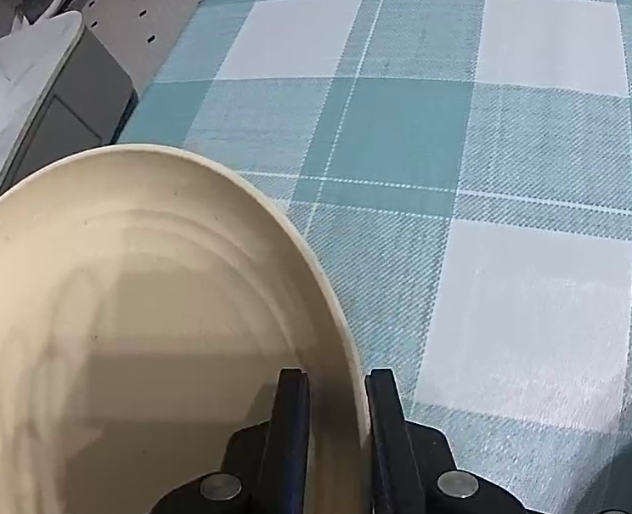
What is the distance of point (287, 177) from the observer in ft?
0.80

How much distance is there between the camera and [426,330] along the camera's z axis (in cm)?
19.3

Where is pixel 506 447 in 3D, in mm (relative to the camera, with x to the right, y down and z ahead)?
(66, 66, 165)

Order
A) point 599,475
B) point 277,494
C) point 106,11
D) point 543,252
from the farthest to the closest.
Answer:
point 106,11 → point 543,252 → point 599,475 → point 277,494

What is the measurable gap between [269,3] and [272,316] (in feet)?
0.82

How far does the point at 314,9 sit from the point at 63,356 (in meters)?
0.24

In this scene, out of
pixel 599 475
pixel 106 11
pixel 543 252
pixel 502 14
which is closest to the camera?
pixel 599 475

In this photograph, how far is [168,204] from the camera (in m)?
0.16

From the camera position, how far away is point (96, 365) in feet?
0.53

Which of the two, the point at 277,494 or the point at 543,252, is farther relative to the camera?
the point at 543,252

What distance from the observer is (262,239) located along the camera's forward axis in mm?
144

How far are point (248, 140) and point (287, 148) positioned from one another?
0.02 m

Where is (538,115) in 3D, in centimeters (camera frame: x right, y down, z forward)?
(10.1, -6.4, 21.6)

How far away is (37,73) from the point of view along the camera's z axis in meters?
0.56

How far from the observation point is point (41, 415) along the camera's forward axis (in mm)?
161

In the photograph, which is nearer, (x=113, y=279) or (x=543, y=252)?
(x=113, y=279)

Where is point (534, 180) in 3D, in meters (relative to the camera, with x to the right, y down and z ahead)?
(0.091, -0.032, 0.204)

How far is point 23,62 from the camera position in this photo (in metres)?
0.59

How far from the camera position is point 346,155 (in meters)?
0.24

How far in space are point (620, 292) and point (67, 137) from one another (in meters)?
0.62

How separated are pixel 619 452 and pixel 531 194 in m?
0.11

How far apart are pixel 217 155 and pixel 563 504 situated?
0.738 feet

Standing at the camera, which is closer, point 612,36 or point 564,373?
point 564,373
